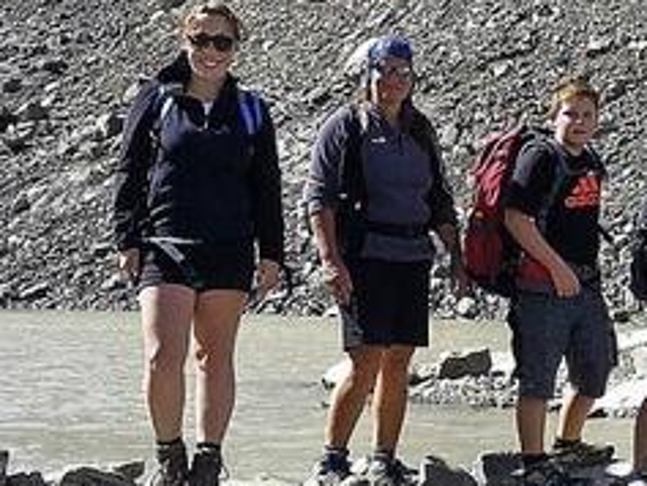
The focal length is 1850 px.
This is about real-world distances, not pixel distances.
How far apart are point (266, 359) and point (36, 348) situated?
2940mm

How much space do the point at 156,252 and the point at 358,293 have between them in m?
0.95

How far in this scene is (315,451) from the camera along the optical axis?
11691mm

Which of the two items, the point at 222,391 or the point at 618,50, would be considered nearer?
the point at 222,391

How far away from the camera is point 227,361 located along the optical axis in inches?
295

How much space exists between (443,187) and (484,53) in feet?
85.8

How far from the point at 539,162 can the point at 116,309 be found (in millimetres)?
21311

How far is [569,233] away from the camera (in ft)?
26.4

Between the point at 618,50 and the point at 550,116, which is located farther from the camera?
the point at 618,50

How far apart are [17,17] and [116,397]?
3128cm

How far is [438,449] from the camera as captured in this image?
12.2 metres

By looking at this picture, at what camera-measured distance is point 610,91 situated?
31425 mm

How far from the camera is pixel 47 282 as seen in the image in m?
30.3

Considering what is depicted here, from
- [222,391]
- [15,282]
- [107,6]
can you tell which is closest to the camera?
[222,391]

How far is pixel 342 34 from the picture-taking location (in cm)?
3809

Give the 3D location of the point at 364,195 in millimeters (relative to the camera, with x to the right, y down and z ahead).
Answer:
(174, -200, 7819)

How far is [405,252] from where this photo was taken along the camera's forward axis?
25.8ft

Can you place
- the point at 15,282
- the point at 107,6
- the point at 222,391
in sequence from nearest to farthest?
the point at 222,391 < the point at 15,282 < the point at 107,6

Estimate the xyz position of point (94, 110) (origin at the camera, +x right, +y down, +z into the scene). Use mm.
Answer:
(-4582, -2638, 37807)

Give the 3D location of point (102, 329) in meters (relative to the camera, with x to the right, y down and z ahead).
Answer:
(-2.89, 1.14, 24.50)

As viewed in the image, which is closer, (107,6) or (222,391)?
(222,391)

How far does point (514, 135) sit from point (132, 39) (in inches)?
1355

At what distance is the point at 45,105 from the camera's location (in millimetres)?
38746
